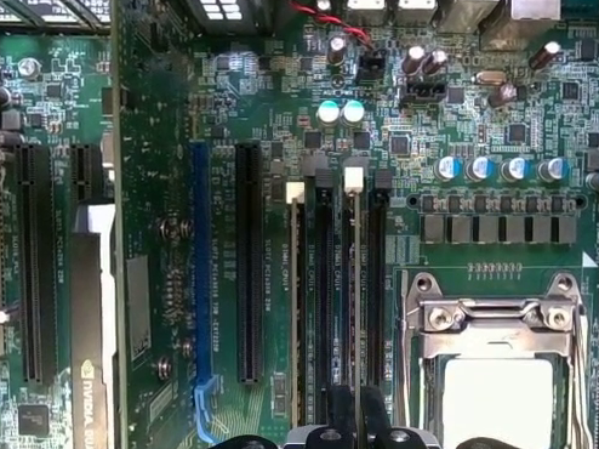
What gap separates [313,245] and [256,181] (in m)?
0.033

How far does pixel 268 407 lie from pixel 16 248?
0.116m

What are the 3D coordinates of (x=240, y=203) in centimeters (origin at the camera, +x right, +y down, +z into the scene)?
(-2.2, -0.8, 18.4)

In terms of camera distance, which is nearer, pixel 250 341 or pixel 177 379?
pixel 177 379

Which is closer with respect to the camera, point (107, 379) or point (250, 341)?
point (107, 379)

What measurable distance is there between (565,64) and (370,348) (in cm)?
13.4

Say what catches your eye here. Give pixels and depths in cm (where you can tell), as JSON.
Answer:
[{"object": "black graphics card", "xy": [91, 358], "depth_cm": 11.8}, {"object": "thin green ram stick", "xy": [352, 286]}]

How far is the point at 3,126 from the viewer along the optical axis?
186mm

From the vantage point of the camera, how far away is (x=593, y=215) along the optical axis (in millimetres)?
183

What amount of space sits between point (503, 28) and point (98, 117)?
15.1 cm

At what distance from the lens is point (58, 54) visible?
7.43 inches

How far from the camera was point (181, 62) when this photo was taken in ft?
0.542

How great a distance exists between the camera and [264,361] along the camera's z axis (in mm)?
186

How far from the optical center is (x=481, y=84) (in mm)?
184

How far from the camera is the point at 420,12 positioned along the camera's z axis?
0.173m

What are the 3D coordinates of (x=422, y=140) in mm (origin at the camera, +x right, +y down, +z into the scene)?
(48, -32, 185)

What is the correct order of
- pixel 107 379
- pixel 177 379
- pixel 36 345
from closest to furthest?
pixel 107 379 < pixel 177 379 < pixel 36 345

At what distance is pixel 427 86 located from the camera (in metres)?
0.176
